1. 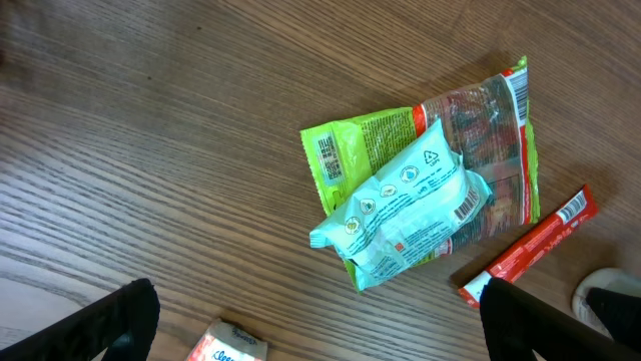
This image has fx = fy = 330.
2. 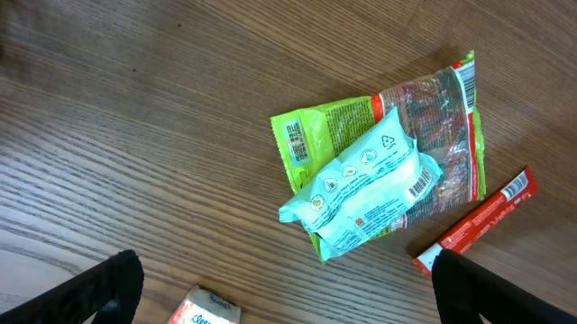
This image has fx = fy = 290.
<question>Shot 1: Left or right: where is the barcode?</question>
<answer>right</answer>
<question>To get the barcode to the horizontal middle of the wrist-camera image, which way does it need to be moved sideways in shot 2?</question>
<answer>left</answer>
